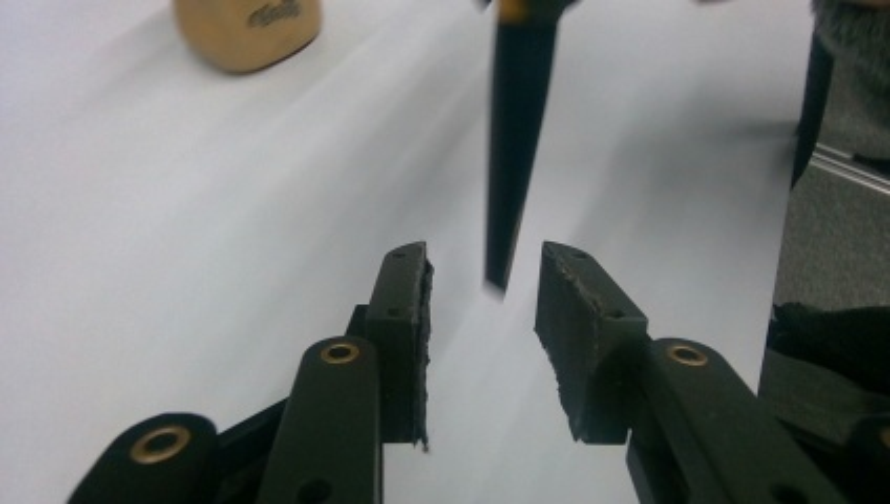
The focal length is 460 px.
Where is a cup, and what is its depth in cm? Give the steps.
Location: (246, 32)
Edge pixels: (185, 37), (313, 37)
Apparent size = 313 - 185 = 128 px
Physical size ≈ 7.3 cm
Distance = focal length × physical size / apparent size = 460 × 7.3 / 128 = 26.2 cm
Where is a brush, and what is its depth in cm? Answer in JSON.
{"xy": [515, 135], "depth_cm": 11.7}
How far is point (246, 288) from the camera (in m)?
0.207
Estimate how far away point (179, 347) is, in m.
0.192
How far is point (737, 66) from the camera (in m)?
0.307
